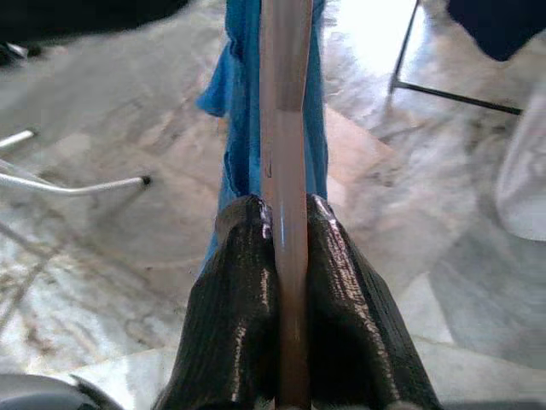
Query: what depth is pixel x=377, y=226 at
(Unit: inches)
Result: 35.4 inches.
Query: Tell me the distance from the viewpoint to pixel x=286, y=323. (Unit: inches)
Result: 2.5 inches.
Query: Tell me the distance from the viewpoint to pixel x=107, y=204. (Unit: inches)
Result: 40.3 inches.
Query: Which one is farther, camera-wise: pixel x=107, y=299 or pixel x=78, y=203?
Result: Pixel x=78, y=203.
